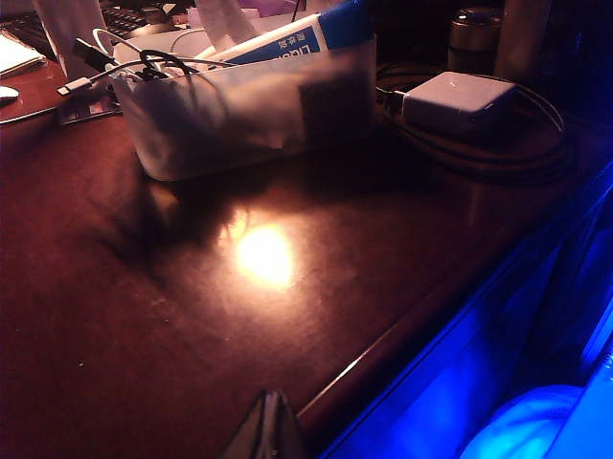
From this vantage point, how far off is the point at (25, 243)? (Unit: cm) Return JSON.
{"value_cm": 31.7}
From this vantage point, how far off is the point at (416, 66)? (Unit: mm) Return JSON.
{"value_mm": 549}
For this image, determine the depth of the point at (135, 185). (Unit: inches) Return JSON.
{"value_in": 14.6}
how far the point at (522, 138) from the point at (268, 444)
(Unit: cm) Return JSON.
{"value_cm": 38.0}
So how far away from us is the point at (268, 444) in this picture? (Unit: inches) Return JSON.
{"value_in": 3.1}
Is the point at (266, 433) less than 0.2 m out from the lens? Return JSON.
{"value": true}
